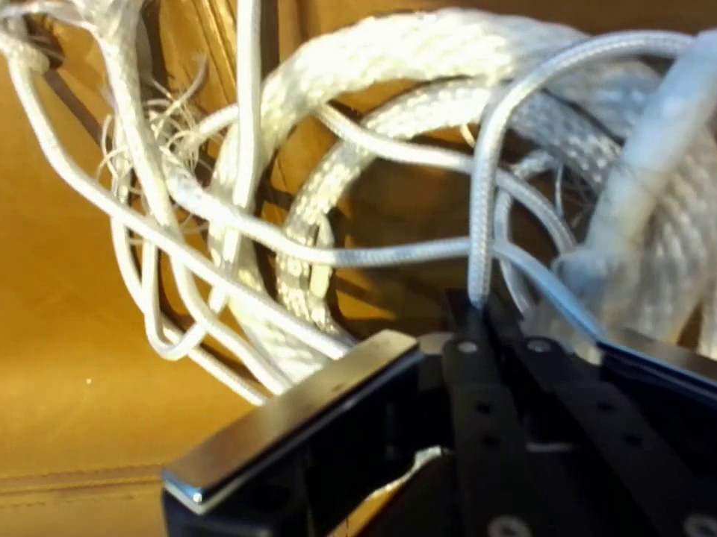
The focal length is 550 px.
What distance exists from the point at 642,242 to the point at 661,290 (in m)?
0.016

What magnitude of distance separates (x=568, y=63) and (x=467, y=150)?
0.141 feet

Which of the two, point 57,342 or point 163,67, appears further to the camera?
point 57,342

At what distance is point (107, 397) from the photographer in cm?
27.0

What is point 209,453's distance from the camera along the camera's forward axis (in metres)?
0.090

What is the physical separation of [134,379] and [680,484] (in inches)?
9.45

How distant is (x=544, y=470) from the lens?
3.38 inches

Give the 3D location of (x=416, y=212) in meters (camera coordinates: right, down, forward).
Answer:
(0.021, -0.020, 0.197)

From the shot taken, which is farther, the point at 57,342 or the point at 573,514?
the point at 57,342

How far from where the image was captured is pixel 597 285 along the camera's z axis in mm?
149

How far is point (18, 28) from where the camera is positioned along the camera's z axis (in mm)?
194

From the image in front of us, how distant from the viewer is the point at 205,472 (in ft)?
0.280

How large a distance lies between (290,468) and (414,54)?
122mm

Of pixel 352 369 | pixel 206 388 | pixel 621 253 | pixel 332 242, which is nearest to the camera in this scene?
pixel 352 369

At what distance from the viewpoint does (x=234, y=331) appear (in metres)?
0.228

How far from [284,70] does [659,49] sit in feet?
0.350

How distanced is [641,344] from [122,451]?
0.244 meters

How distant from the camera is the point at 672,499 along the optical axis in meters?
0.078

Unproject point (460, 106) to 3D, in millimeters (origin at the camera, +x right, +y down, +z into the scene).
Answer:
(32, -50, 168)

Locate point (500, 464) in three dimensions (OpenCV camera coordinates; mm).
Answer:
(23, 31, 86)

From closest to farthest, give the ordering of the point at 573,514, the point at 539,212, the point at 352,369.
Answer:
the point at 573,514 < the point at 352,369 < the point at 539,212

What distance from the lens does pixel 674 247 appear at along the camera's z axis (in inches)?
5.97
